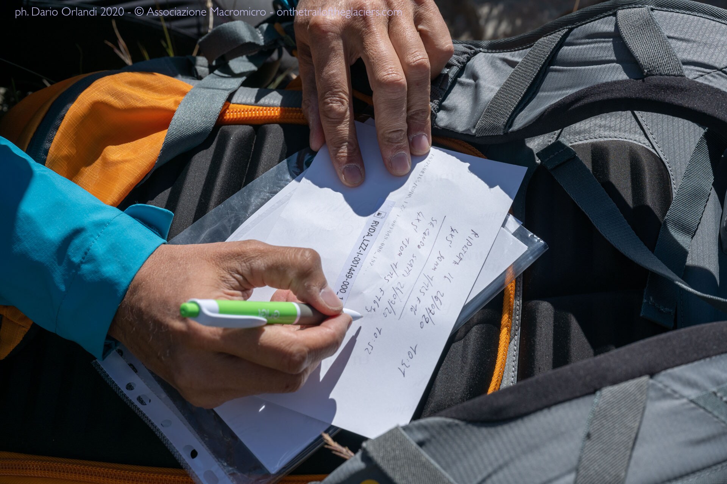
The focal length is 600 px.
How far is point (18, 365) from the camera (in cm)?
44.2
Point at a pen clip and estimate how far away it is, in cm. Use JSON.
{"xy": [226, 318], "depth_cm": 32.8}
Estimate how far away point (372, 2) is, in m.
0.497
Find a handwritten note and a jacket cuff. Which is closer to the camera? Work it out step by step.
Handwritten note: pixel (393, 274), depth ~ 43.4 cm
Jacket cuff: pixel (109, 274), depth ~ 38.8 cm
Comparison: 38.8 < 43.4
Closer: jacket cuff
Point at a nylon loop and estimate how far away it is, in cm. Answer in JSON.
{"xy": [517, 86], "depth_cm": 46.6}
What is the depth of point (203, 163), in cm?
49.5
